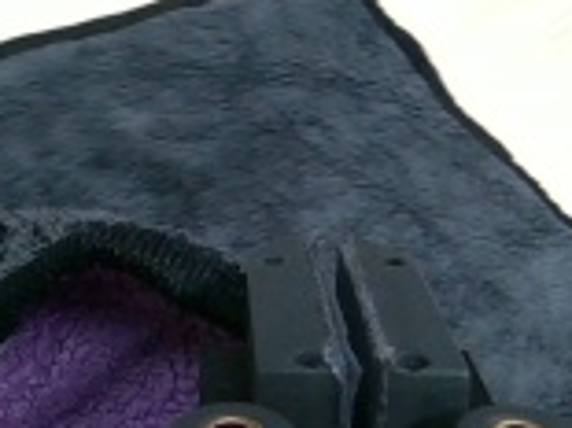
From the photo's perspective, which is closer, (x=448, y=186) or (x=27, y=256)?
(x=27, y=256)

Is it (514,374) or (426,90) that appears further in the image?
(426,90)

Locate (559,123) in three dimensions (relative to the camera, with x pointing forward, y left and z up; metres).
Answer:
(0.363, -0.121, 0.040)

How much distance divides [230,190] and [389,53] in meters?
0.114

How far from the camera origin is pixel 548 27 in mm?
421

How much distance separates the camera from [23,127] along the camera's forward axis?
229mm

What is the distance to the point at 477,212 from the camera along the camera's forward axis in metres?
0.297

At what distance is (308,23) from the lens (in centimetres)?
31.6

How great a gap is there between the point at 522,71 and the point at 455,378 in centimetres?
32.6

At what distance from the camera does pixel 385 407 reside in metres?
0.079

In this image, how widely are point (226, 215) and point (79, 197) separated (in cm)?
4.4

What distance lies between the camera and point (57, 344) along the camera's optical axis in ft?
0.591

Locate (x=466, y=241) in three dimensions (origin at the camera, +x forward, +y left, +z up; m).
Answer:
(0.283, -0.063, -0.010)

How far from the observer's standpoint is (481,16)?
0.397m

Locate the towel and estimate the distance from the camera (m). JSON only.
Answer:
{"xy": [212, 123], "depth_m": 0.263}

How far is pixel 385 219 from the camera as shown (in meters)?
0.271

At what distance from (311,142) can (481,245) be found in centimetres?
7.0

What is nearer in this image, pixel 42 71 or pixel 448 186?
pixel 42 71
